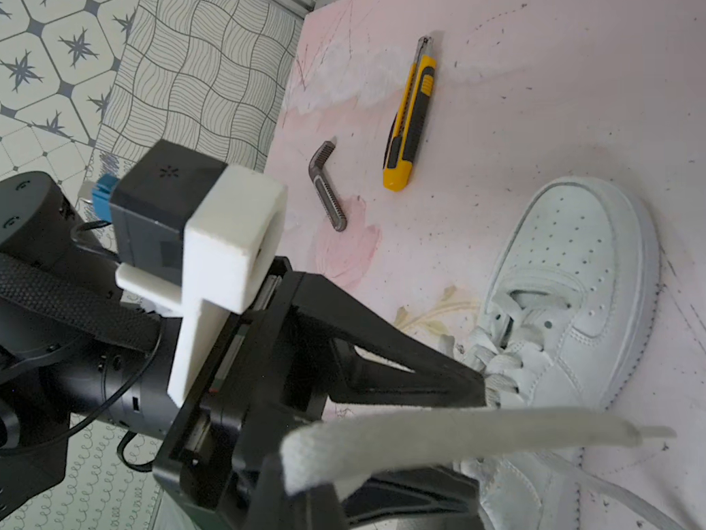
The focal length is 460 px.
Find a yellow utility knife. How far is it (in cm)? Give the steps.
Pixel: (406, 128)
Edge pixels: (391, 190), (431, 38)
Size in the image = √((431 - 391)² + (190 - 38)²) = 157 px
Real size ≈ 15.6 cm
Depth = focal length · real size / size in the image = 460 · 15.6 / 157 = 45.7 cm
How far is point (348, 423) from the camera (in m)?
0.08
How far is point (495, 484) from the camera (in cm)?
23.5
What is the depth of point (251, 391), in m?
0.17
